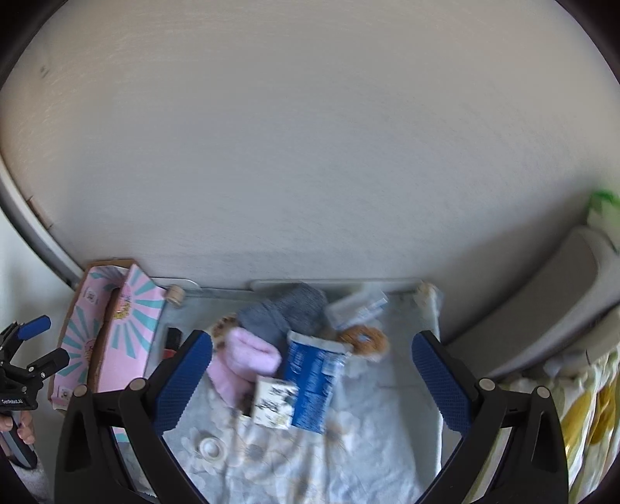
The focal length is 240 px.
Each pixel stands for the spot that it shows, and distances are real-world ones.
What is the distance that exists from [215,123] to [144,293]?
0.32 metres

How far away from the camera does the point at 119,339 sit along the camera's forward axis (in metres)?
0.28

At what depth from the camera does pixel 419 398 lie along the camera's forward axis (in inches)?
10.87

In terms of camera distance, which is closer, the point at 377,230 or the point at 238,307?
the point at 377,230

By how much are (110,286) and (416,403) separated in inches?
23.69

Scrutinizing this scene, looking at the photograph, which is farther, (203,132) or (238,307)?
(238,307)

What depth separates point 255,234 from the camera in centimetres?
26.9

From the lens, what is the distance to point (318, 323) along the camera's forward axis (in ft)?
1.07

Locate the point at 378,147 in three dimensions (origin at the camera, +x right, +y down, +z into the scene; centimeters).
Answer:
(6.1, -9.6, 18.0)

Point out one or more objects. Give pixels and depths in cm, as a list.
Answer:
- small printed box (272, 403): 25.2 cm
- blue packet (316, 382): 26.8 cm

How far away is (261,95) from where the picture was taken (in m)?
0.15

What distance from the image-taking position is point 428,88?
0.422ft

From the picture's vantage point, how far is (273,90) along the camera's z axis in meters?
0.15

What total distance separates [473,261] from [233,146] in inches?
13.28

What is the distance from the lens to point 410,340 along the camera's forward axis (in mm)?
333

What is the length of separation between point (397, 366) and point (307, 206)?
0.26m

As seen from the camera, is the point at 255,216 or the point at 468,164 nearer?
the point at 468,164

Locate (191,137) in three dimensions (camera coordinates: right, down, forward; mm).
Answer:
(-103, -110, 174)
